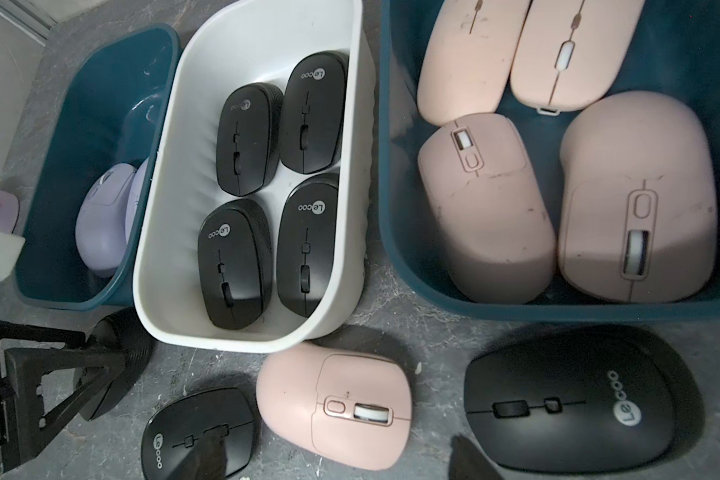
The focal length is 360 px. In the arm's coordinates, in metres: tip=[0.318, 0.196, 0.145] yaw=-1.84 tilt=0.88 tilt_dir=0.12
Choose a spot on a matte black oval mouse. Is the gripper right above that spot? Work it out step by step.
Matte black oval mouse: pixel (306, 239)
Spot straight below the gripper: (434, 412)
Error right in the picture ≈ -0.069 m
Error up in the picture ≈ 0.098 m
Picture right, in the arm's axes = (cos(yaw), sin(yaw)) = (cos(-1.84), sin(-1.84)) = (-0.266, -0.964)
Picture up, in the arm's axes = (-sin(yaw), cos(yaw)) = (0.964, -0.266)
Move = error right · picture right + error up · picture up = -0.069 · (-0.266, -0.964) + 0.098 · (0.964, -0.266) = (0.113, 0.040) m
Goal = tip + move = (0.318, 0.196) + (0.113, 0.040) = (0.431, 0.236) m
Length of the move = √(0.113² + 0.040²) = 0.120 m
Lined up (within 0.02 m)? 0.120 ≥ 0.02, so no
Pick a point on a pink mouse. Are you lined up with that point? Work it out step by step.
Pink mouse: pixel (331, 396)
Spot straight below the gripper: (434, 412)
Error right in the picture ≈ -0.050 m
Error up in the picture ≈ 0.008 m
Picture right, in the arm's axes = (cos(yaw), sin(yaw)) = (cos(-1.84), sin(-1.84)) = (-0.266, -0.964)
Picture up, in the arm's axes = (-sin(yaw), cos(yaw)) = (0.964, -0.266)
Move = error right · picture right + error up · picture up = -0.050 · (-0.266, -0.964) + 0.008 · (0.964, -0.266) = (0.021, 0.046) m
Goal = tip + move = (0.318, 0.196) + (0.021, 0.046) = (0.339, 0.242) m
Length of the move = √(0.021² + 0.046²) = 0.051 m
Lined up (within 0.02 m)? 0.051 ≥ 0.02, so no
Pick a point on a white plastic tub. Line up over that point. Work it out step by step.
White plastic tub: pixel (296, 20)
Spot straight below the gripper: (434, 412)
Error right in the picture ≈ -0.076 m
Error up in the picture ≈ 0.262 m
Picture right, in the arm's axes = (cos(yaw), sin(yaw)) = (cos(-1.84), sin(-1.84)) = (-0.266, -0.964)
Picture up, in the arm's axes = (-sin(yaw), cos(yaw)) = (0.964, -0.266)
Move = error right · picture right + error up · picture up = -0.076 · (-0.266, -0.964) + 0.262 · (0.964, -0.266) = (0.273, 0.004) m
Goal = tip + move = (0.318, 0.196) + (0.273, 0.004) = (0.591, 0.200) m
Length of the move = √(0.273² + 0.004²) = 0.273 m
Lined up before moving (within 0.02 m)? 0.273 ≥ 0.02, so no
